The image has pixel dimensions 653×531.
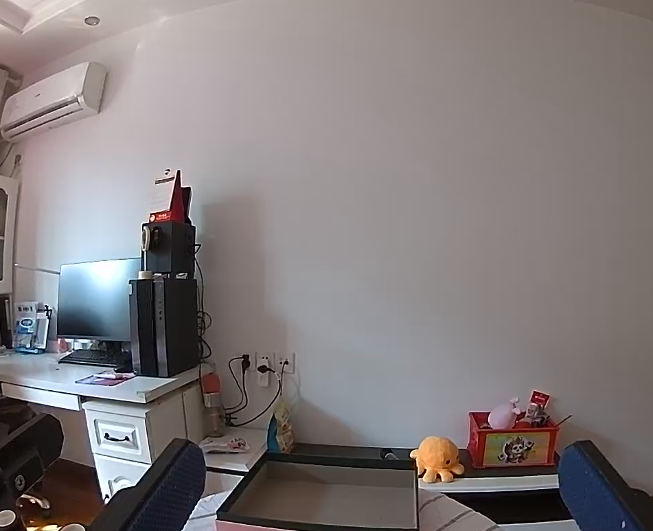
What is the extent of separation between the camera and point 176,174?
1.605 m

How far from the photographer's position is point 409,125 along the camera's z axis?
1710 millimetres

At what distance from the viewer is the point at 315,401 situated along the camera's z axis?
66.04 inches

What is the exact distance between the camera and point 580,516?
8.0cm

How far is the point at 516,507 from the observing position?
3.860 ft

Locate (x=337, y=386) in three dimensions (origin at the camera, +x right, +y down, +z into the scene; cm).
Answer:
(4.0, 48.7, 166.7)

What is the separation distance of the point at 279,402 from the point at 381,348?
465 millimetres

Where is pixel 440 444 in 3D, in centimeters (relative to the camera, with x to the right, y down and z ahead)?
(38.7, 61.1, 132.7)

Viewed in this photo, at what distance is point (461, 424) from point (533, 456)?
34.0cm

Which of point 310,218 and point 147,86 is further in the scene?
point 147,86

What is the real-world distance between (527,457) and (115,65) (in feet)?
9.208

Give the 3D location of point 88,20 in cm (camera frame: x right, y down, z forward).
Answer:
(-139.4, -143.9, 184.6)

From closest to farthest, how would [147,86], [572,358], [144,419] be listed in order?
[144,419] < [572,358] < [147,86]

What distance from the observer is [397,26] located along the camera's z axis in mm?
1755

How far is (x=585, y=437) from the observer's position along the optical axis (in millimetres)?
1463

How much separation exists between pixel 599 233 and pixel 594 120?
53.6 centimetres

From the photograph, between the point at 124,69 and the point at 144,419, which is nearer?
the point at 144,419

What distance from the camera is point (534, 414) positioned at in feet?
4.687

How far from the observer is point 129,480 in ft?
4.071

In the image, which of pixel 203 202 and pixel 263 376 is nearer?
pixel 263 376

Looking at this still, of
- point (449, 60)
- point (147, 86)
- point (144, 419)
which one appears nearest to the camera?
point (144, 419)

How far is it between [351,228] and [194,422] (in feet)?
3.262

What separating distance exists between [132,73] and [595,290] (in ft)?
8.320
